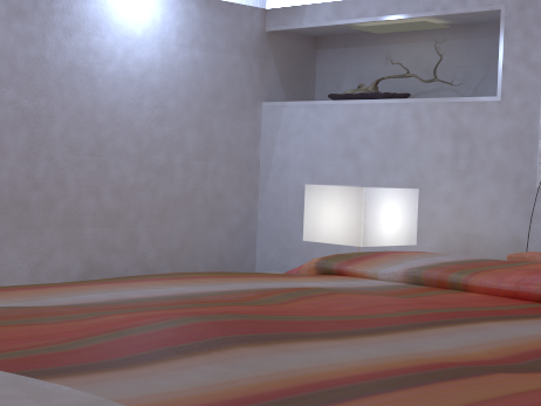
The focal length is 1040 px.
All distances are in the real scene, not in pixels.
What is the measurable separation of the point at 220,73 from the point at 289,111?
0.30m

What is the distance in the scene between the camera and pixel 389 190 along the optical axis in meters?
3.02

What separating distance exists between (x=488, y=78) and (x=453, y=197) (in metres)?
0.51

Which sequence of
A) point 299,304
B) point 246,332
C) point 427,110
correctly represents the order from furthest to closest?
point 427,110 → point 299,304 → point 246,332

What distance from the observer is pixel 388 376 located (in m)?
1.06

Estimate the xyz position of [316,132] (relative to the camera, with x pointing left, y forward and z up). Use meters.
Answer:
(-0.17, 3.78, 0.26)

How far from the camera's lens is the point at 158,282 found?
1.81 m

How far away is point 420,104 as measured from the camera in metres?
3.46

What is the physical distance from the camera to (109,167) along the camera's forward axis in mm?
3450

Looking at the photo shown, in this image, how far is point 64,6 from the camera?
3.29 metres

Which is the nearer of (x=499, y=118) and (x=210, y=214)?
(x=499, y=118)

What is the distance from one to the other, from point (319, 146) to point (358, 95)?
233 millimetres

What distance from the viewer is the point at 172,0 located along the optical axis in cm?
361

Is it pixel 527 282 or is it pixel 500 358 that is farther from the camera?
pixel 527 282

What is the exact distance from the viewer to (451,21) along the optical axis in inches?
143

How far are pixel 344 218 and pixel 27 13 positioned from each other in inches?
46.2

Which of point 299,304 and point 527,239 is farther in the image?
point 527,239

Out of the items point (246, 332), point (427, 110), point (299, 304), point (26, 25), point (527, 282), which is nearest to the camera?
point (246, 332)

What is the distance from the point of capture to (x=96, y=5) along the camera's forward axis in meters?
3.37

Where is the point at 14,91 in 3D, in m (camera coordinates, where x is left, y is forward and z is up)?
(0.79, 3.17, 0.34)

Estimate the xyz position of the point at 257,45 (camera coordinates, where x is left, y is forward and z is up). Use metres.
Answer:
(0.05, 3.93, 0.60)

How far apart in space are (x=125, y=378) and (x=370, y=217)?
202cm

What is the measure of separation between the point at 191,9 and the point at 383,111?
772 millimetres
